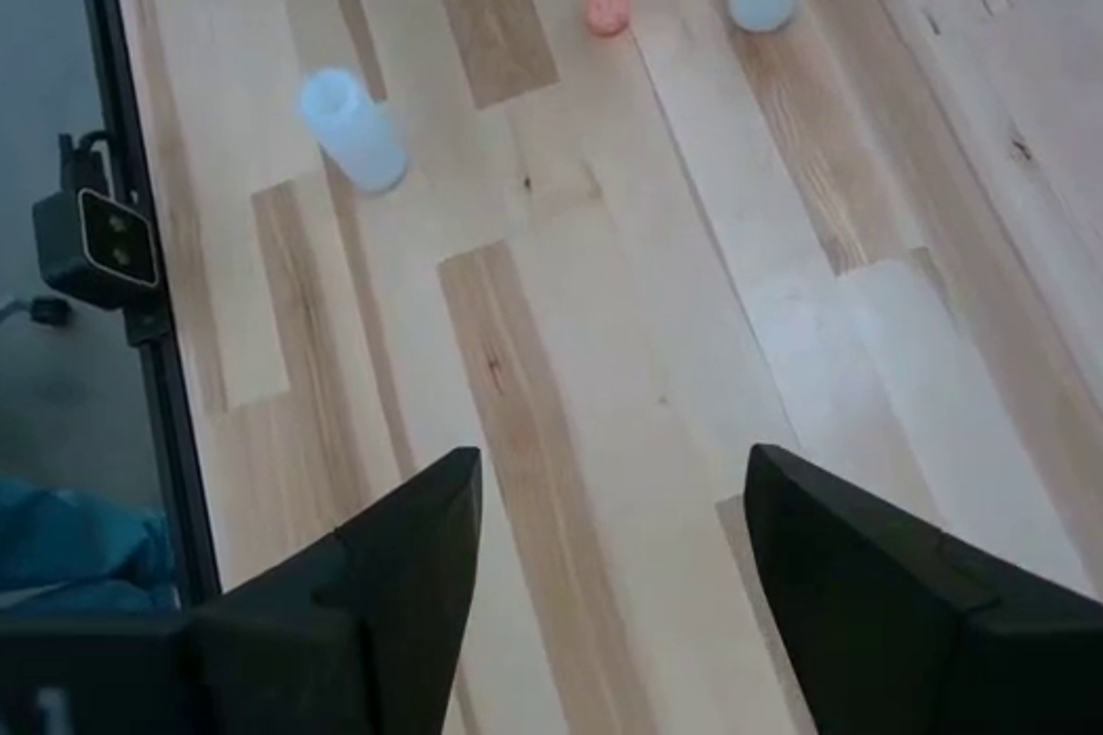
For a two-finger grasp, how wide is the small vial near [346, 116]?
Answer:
I'd say 3.4 cm.
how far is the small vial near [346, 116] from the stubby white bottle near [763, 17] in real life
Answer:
They're about 20.8 cm apart.
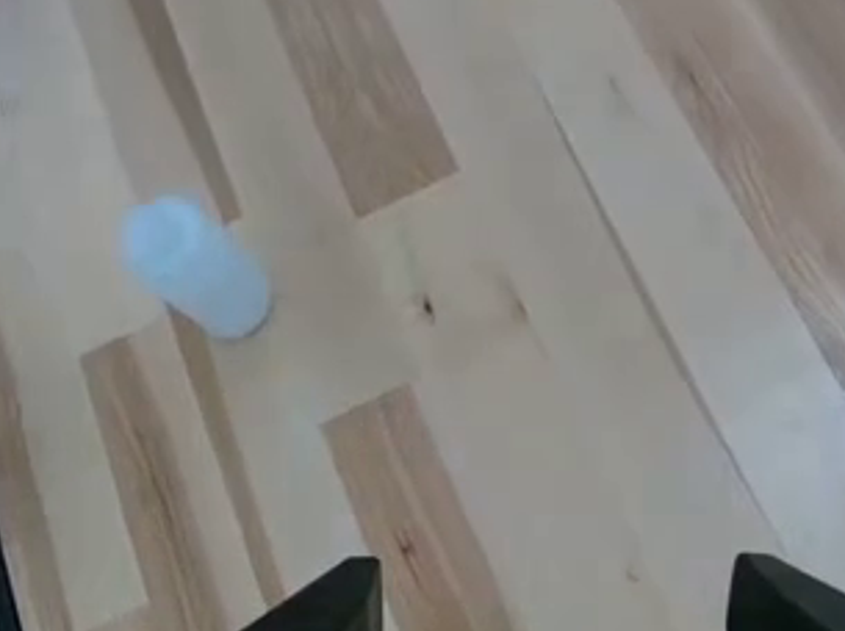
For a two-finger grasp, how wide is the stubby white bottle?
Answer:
I'd say 3.3 cm.
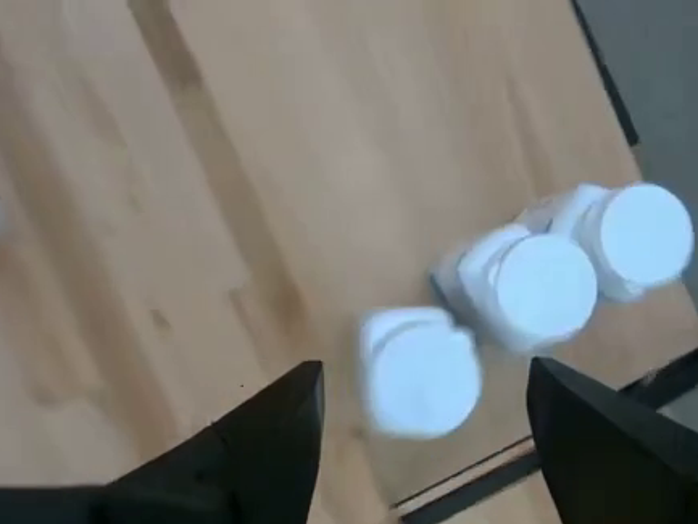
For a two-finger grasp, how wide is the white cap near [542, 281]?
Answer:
I'd say 3.8 cm.
